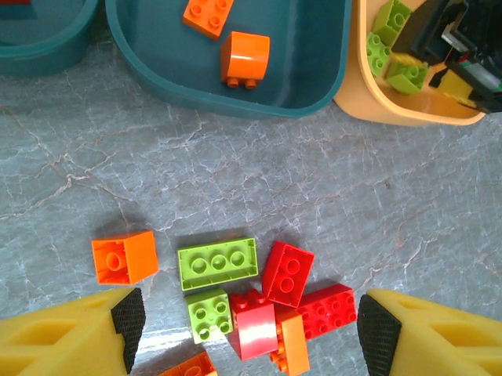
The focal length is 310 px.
* **TCP delta to the orange tray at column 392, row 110 (meters):** 0.113 right, 0.022 up and 0.182 forward
* **required vertical gripper shift to the small green brick at column 208, row 313, wrist frame (meters):** 0.117 down
* **sideways move to the long green brick at column 218, row 264 (meters):** 0.027 left
* **the small green brick at column 208, row 313 range from camera (meters):** 0.236
* **fingertip plane to the orange brick at column 124, row 258 (meters):** 0.098
* **the red brick at column 286, row 272 depth (from camera) (meters):** 0.262
* **lateral gap from the gripper to the red brick at column 286, row 272 (meters):** 0.030 right
